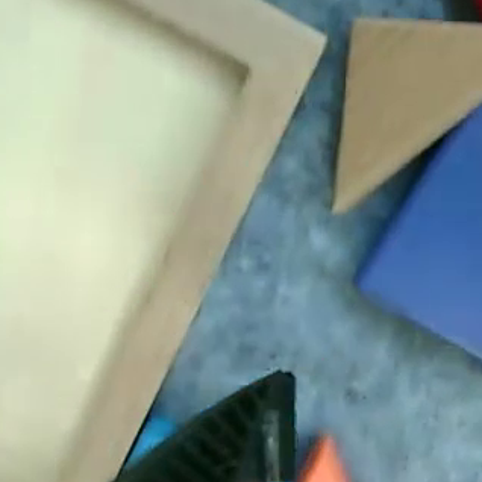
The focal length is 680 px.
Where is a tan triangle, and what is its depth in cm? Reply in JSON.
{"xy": [420, 75], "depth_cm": 11.7}
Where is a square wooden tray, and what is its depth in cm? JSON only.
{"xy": [67, 103], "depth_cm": 12.4}
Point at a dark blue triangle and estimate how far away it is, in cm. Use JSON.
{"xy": [450, 264], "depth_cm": 12.8}
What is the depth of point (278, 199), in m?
0.13
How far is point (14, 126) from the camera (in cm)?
12.6
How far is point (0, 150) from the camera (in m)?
0.13
